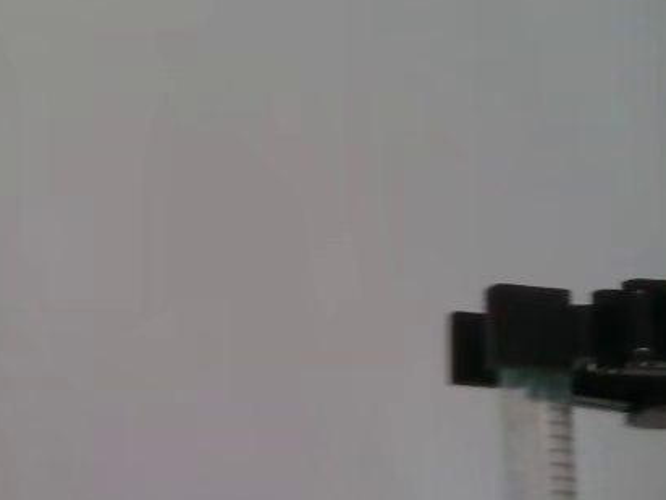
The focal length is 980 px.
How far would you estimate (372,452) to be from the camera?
23.35 inches

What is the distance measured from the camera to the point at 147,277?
512 mm

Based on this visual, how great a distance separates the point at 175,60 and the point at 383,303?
0.639ft

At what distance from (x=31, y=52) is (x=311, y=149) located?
175 mm

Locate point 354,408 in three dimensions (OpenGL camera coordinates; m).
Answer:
(0.013, -0.095, -0.588)

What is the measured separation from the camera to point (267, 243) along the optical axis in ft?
1.844

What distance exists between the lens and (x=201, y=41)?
0.549 m

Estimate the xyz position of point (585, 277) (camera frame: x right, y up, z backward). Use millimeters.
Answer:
(184, -20, -729)

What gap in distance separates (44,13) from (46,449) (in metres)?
0.215

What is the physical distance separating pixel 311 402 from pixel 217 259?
102 millimetres

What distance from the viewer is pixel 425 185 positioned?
0.645 m

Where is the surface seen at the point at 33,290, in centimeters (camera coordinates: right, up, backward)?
(-14.5, -2.0, -47.3)

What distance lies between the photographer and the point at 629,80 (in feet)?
2.569

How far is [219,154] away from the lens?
21.57 inches

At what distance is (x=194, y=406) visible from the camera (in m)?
0.521

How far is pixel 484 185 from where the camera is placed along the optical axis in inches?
26.67

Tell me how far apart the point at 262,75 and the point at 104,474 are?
0.795ft

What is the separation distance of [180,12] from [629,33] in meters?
0.401
